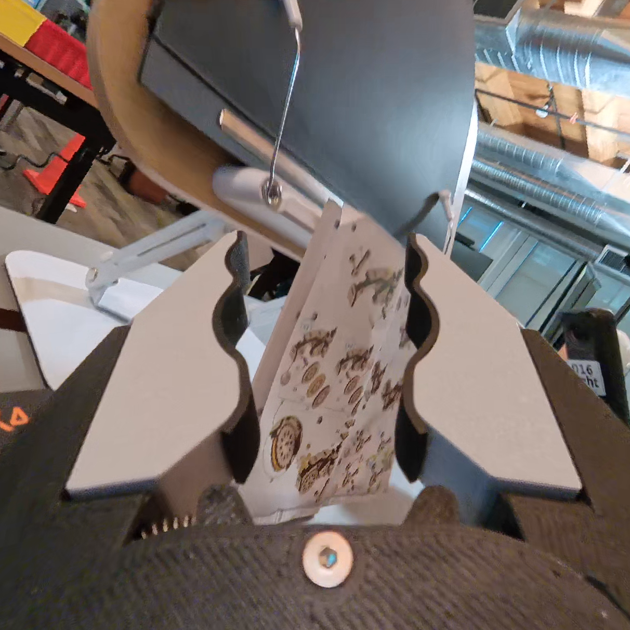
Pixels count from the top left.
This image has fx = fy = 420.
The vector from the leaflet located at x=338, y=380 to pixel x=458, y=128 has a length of 26.3 centimetres.
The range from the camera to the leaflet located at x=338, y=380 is 23.9 centimetres.
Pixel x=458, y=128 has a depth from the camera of 35.6 centimetres.
